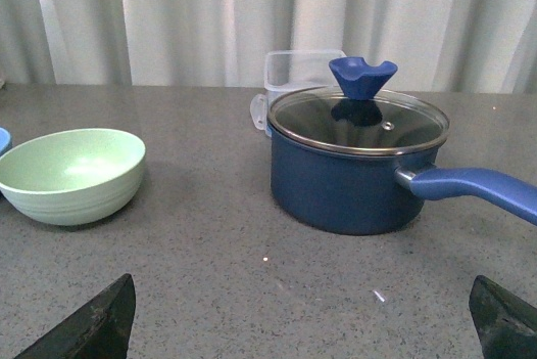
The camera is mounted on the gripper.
(1) Please say distance from gripper finger tip until the green bowl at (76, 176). In centimetres, please. Digits only.
Solution: 40.0
